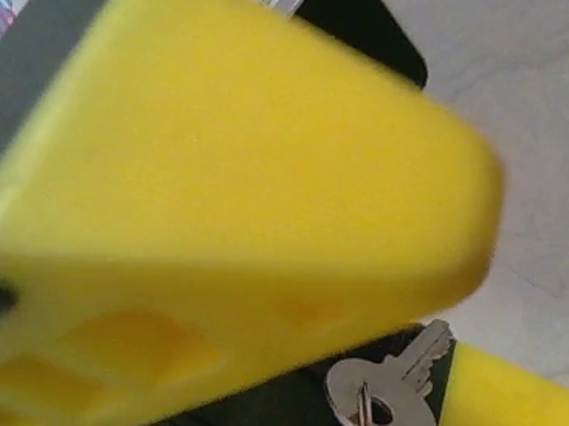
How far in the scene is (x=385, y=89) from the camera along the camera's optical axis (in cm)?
4.9

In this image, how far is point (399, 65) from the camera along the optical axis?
152 millimetres

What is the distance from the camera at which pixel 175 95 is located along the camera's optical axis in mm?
46

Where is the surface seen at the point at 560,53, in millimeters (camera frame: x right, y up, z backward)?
(163, 95, -347)

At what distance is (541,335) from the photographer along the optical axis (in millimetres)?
317

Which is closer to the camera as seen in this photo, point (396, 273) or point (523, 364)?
point (396, 273)

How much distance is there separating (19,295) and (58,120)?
0.013 meters

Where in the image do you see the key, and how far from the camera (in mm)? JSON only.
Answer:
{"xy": [394, 394], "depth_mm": 138}

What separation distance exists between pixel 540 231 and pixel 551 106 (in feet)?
0.246

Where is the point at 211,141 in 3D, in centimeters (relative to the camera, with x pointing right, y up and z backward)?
(-0.5, 0.5, -4.5)

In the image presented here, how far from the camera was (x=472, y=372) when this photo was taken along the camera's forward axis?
138 millimetres

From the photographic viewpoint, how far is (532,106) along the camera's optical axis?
35.6cm

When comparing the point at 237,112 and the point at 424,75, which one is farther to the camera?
the point at 424,75

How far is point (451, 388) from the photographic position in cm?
13.8

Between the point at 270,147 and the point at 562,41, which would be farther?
the point at 562,41

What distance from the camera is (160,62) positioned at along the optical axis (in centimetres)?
4.7
